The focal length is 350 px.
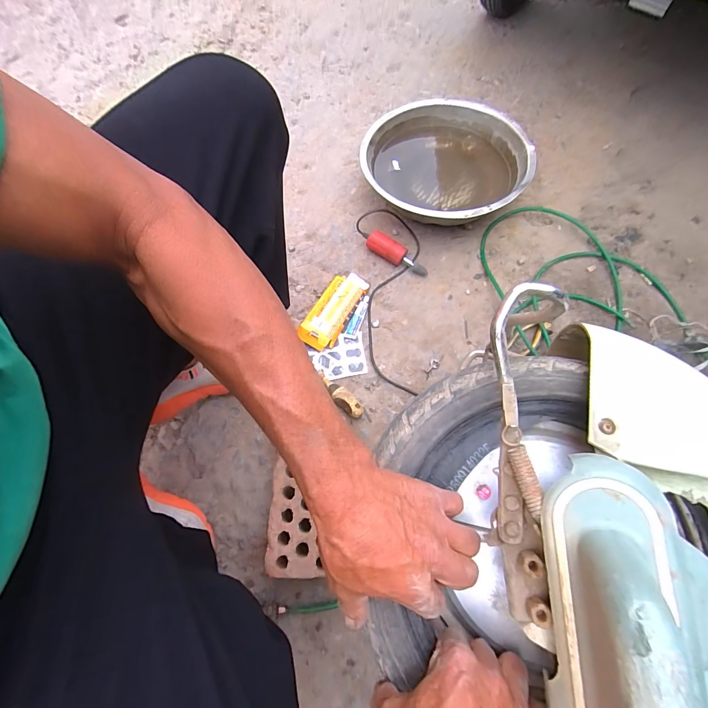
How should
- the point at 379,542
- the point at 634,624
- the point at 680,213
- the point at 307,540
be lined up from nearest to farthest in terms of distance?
the point at 634,624
the point at 379,542
the point at 307,540
the point at 680,213

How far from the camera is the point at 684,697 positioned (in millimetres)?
155

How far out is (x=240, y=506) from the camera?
0.621m

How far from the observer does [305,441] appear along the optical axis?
0.235m

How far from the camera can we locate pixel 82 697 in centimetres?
29.2

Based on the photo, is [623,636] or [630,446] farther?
[630,446]

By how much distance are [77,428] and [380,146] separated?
2.835 ft

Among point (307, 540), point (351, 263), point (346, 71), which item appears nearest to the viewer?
point (307, 540)

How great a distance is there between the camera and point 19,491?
268 mm

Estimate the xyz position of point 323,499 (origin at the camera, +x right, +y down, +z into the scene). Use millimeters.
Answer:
(-20, 98, 235)

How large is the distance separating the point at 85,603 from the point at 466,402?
0.401 m

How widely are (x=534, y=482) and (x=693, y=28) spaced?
58.54 inches

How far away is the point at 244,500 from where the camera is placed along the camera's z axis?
62.4cm

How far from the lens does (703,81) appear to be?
1.059m

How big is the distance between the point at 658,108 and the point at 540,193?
610 mm

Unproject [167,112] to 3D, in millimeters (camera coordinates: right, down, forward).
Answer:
(-182, -236, 342)

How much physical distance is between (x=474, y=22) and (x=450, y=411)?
1.654 m

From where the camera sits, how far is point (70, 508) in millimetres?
348

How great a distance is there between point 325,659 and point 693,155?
1.515 m

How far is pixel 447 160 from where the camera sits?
91.9 centimetres

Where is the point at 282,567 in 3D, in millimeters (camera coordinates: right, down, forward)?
(-103, 305, 502)

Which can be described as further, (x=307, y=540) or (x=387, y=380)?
(x=387, y=380)

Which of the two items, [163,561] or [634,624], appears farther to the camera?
[163,561]
